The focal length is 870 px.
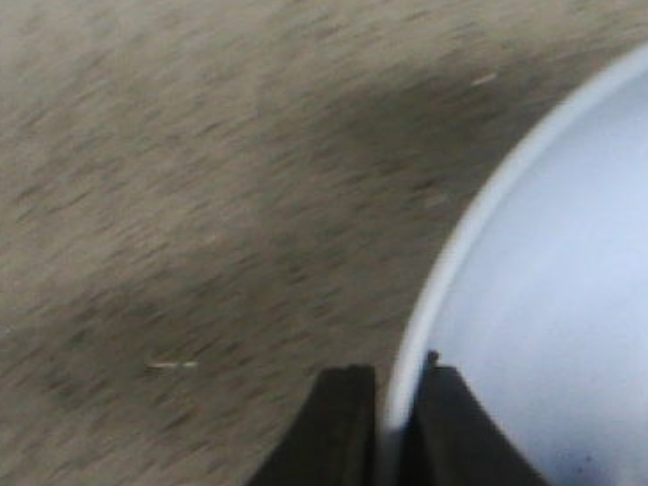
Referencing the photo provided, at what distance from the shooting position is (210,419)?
227 mm

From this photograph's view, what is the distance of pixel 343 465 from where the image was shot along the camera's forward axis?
3.60 inches

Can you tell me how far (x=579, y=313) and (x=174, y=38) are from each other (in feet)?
0.454

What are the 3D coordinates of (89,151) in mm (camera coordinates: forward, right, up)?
(233, -61, 24)

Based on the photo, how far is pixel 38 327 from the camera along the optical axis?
227 millimetres

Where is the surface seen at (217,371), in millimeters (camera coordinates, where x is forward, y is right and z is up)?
(229, -27, -33)

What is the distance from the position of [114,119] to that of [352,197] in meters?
0.066

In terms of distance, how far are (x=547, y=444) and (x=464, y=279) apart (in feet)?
0.127

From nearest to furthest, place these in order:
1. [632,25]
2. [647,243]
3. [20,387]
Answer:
1. [647,243]
2. [20,387]
3. [632,25]

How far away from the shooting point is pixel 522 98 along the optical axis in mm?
244

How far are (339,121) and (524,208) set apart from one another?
0.108 metres

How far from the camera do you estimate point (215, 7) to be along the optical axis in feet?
0.787

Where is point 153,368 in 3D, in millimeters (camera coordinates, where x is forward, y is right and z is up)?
(228, -43, -32)

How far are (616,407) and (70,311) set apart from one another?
0.138 m

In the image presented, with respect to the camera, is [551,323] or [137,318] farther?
[137,318]

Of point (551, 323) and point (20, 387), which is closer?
point (551, 323)

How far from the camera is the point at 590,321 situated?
154mm

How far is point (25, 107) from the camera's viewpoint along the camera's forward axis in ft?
0.763

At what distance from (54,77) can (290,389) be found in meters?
0.103

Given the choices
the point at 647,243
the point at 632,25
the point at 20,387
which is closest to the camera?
the point at 647,243

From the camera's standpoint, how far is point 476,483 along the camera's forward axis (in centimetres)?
8.6

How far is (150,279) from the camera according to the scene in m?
0.230
